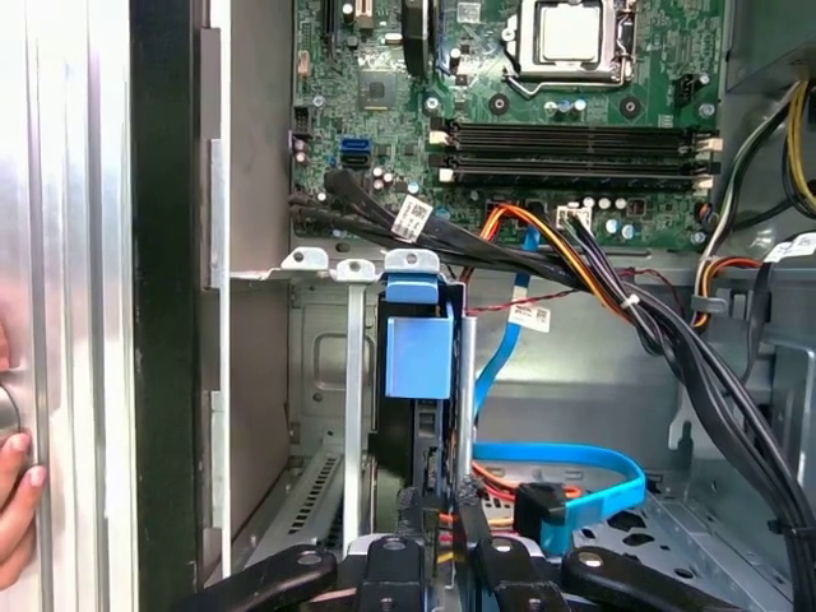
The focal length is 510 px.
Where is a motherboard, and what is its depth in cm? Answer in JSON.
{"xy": [551, 107], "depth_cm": 28.9}
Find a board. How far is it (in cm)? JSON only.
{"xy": [678, 32], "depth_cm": 28.4}
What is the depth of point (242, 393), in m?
0.238
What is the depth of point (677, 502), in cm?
30.2
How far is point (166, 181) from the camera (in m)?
0.145
